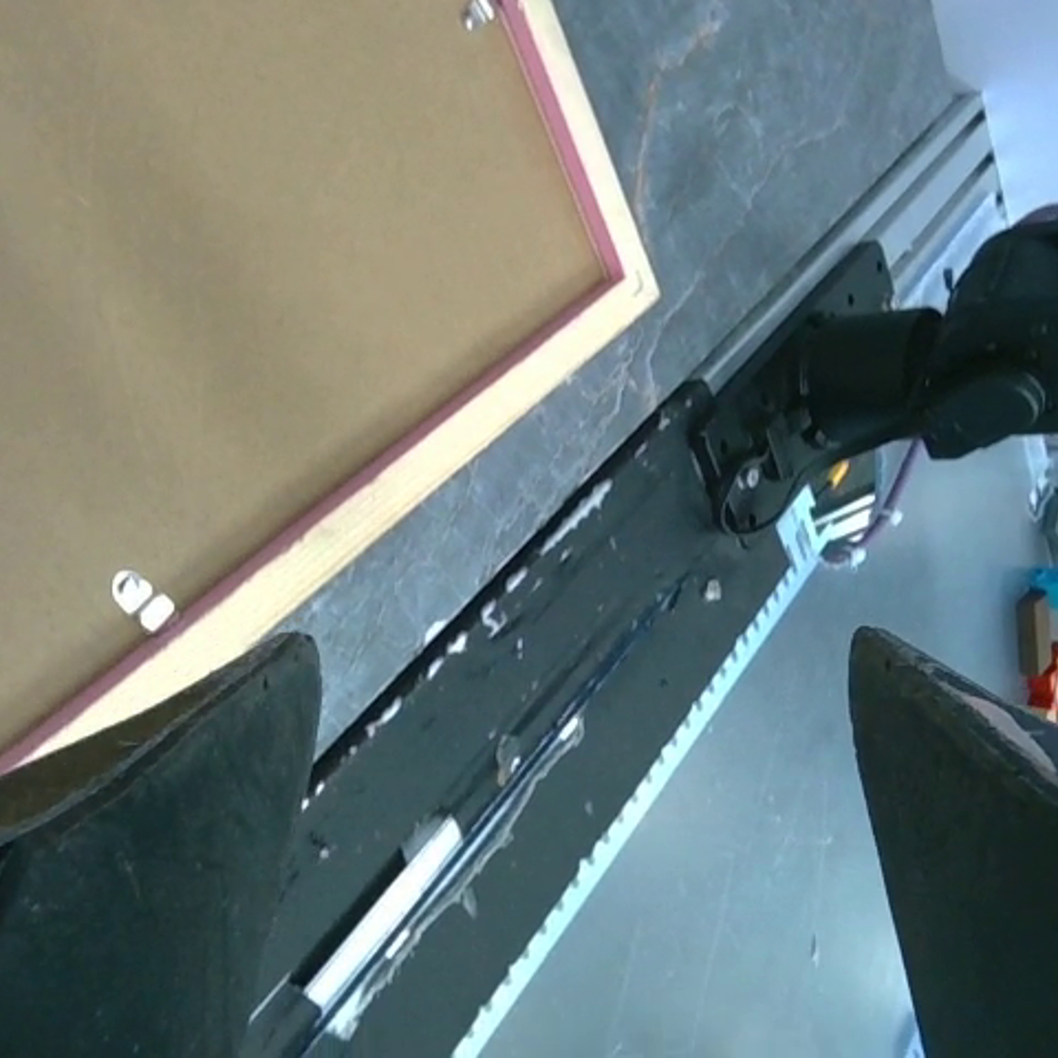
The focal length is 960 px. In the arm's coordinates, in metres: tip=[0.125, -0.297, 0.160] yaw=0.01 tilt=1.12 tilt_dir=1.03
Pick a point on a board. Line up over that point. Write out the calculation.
Board: at (126, 276)
Spot straight below the gripper: (170, 603)
Gap right in the image ≈ -0.013 m
Gap up in the image ≈ 0.083 m
Image right, in the arm's axes = (cos(yaw), sin(yaw)) = (cos(0.01), sin(0.01)) = (1.000, 0.010)
Image up, in the arm's axes = (-sin(yaw), cos(yaw)) = (-0.010, 1.000)
Move = gap right * image right + gap up * image up = -0.013 * (1.000, 0.010) + 0.083 * (-0.010, 1.000) = (-0.014, 0.083) m
Goal = tip + move = (0.125, -0.297) + (-0.014, 0.083) = (0.111, -0.214) m
Length of the move = sqrt((-0.014)^2 + 0.083^2) = 0.084 m
Lined up to begin with (within 0.02 m)? 0.084 >= 0.02, so no
